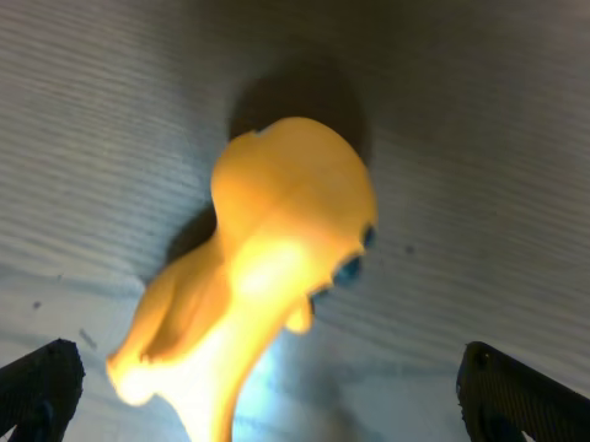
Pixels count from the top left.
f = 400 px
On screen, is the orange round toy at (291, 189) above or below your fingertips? above
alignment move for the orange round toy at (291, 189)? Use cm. right: 1.0 centimeters; up: 2.2 centimeters
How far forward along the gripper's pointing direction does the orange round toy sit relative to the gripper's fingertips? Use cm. 5.7 centimeters
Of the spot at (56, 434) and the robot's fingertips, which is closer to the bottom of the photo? the spot at (56, 434)
